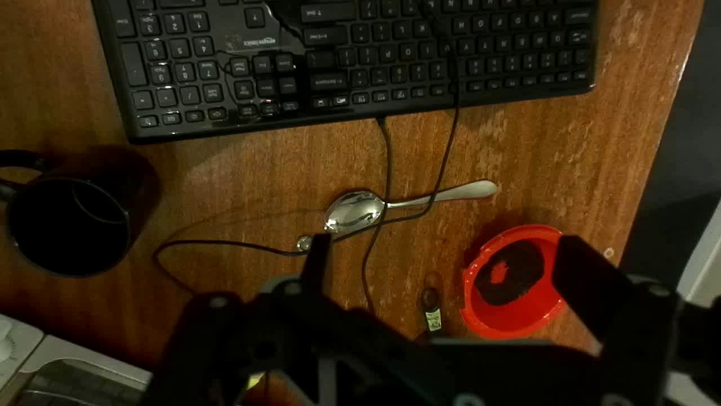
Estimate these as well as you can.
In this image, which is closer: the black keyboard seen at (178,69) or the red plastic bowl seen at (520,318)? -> the black keyboard
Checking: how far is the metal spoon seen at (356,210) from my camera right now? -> 43.1 cm
